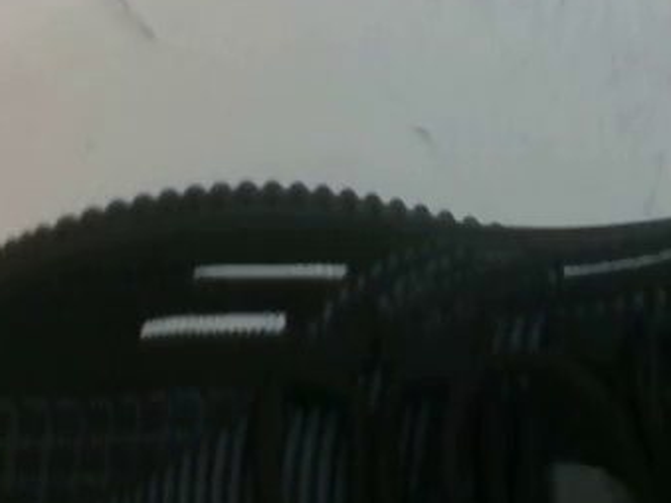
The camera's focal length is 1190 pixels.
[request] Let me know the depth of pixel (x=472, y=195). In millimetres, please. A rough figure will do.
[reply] Approximately 230 mm.
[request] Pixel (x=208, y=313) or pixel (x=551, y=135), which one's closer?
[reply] Pixel (x=208, y=313).
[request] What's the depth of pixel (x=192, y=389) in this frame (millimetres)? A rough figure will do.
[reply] Approximately 189 mm.
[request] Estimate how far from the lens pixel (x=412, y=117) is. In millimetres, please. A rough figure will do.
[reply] Approximately 231 mm.
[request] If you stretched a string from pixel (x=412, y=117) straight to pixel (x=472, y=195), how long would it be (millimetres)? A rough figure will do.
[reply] Approximately 19 mm.
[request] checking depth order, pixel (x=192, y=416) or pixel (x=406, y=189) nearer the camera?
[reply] Pixel (x=192, y=416).
